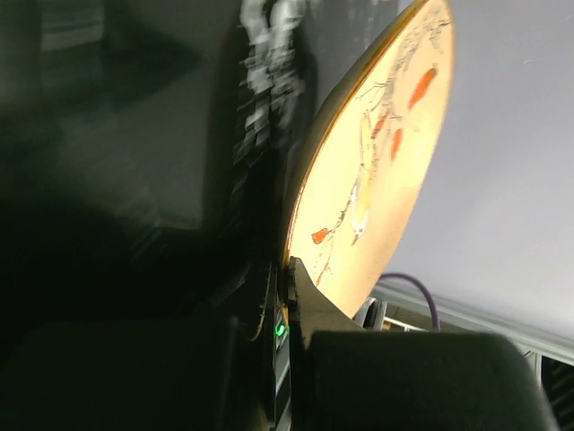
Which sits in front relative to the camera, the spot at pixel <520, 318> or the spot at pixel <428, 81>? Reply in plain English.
That would be the spot at pixel <428, 81>.
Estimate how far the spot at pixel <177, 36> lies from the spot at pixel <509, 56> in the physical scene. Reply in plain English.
approx 16.7 inches
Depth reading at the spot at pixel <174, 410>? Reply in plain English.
About 1.4 inches.
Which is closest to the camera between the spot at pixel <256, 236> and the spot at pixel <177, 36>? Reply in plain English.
That would be the spot at pixel <177, 36>.
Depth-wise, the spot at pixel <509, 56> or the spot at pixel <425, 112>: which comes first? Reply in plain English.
The spot at pixel <425, 112>.
